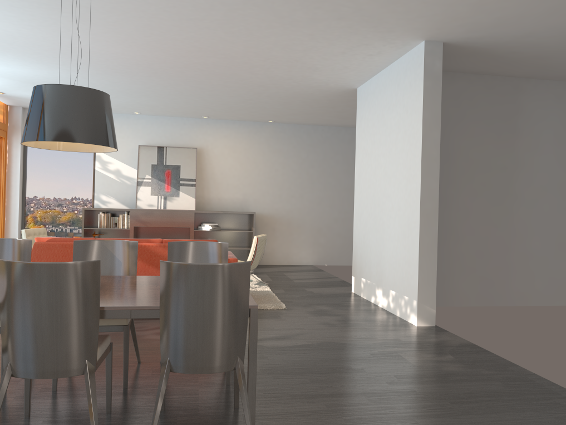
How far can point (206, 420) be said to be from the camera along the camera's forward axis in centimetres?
289

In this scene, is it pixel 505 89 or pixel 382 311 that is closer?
pixel 382 311

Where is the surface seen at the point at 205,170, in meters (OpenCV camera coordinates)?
(-1.67, -0.92, 10.67)

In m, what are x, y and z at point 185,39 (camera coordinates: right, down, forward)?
(-1.12, -1.97, 5.62)

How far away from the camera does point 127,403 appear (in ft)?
10.2

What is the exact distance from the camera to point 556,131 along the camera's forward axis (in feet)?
22.7

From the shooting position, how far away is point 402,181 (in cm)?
591

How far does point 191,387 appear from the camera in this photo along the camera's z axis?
3410mm

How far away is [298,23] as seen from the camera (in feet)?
16.5

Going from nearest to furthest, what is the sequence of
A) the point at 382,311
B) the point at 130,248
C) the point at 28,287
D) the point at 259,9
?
the point at 28,287 → the point at 130,248 → the point at 259,9 → the point at 382,311

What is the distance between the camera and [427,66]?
5427 mm

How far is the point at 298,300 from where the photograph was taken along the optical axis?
678 cm

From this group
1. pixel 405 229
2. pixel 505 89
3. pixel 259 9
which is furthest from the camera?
pixel 505 89

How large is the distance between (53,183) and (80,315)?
28.4ft

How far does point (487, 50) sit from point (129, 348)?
5008mm

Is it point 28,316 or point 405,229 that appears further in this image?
point 405,229

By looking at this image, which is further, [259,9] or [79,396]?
[259,9]

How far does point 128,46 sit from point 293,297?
12.9 ft

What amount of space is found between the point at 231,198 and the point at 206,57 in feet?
15.8

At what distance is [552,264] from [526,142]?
1737mm

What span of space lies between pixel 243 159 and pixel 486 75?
5529 mm

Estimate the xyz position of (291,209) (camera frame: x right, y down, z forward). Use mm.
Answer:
(199, -63, 11021)

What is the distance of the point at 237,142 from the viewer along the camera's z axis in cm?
1079
